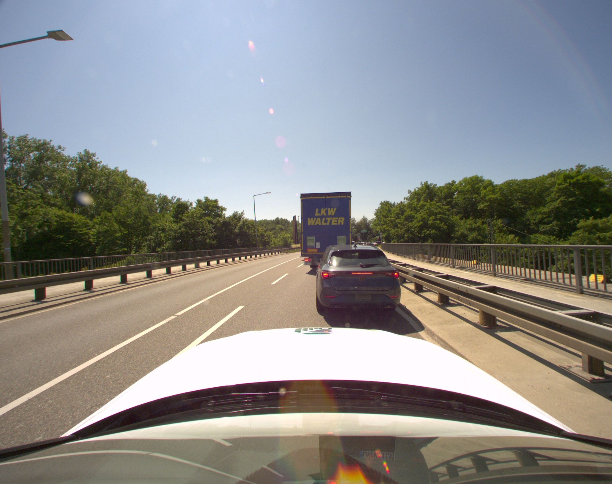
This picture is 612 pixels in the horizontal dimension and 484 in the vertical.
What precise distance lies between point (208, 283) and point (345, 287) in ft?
22.2

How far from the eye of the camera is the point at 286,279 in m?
9.57

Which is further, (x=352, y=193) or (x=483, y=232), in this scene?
(x=483, y=232)

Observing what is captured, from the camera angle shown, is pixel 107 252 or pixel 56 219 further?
pixel 107 252

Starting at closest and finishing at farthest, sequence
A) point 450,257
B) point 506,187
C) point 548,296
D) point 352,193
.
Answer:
point 548,296 → point 450,257 → point 352,193 → point 506,187

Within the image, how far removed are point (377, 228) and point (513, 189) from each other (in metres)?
36.5

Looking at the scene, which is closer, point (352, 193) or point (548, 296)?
point (548, 296)

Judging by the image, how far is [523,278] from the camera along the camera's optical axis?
6.36 m

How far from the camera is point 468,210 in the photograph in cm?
6605

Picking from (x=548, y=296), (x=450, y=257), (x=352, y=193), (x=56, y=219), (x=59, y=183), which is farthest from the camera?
(x=59, y=183)

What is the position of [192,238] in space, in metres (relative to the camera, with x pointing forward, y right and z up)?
(31.83, -16.39, 0.36)

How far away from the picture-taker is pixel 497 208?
5386cm

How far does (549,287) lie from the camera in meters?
5.30

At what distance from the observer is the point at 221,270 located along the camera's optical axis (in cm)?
1333

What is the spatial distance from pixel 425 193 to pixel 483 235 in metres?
21.6

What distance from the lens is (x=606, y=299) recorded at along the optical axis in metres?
4.20

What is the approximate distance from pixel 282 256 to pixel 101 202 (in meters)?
46.6

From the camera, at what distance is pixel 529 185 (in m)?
52.9

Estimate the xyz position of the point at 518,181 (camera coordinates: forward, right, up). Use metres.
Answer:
(55.89, 50.86, 14.33)

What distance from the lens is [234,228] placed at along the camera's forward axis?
1401 inches

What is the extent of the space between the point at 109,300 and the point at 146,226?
3885cm

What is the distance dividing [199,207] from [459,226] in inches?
1932

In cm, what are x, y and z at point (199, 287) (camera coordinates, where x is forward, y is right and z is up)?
(811, -394, -165)
